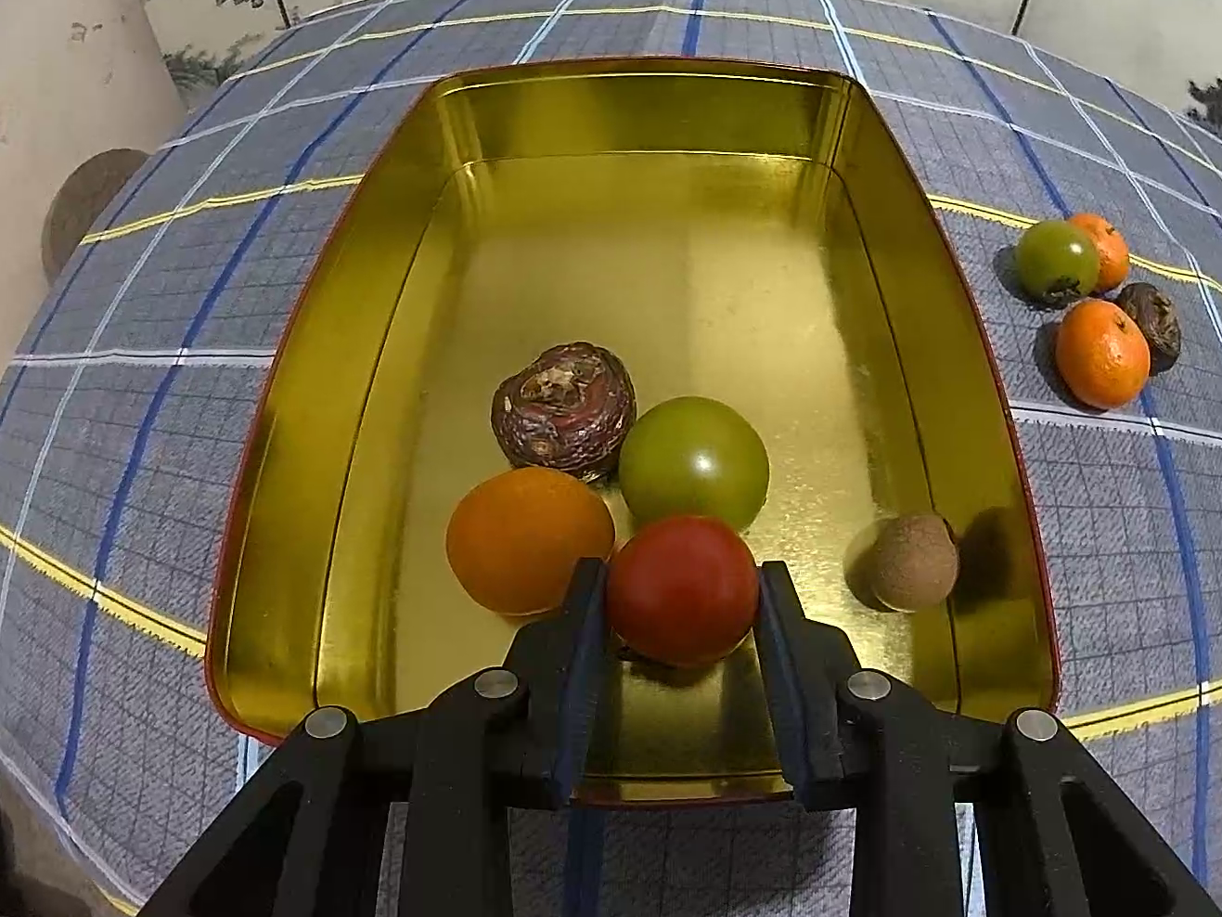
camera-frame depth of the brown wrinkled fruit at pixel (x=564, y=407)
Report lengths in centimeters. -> 13.9
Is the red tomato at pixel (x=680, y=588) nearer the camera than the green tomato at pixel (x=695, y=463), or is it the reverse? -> red tomato
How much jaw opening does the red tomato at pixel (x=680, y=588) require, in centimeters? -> 2.8
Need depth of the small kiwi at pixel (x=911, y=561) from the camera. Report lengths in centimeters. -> 12.3
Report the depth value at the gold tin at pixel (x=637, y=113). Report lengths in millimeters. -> 210
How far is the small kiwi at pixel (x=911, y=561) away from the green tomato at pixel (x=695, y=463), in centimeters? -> 5.6
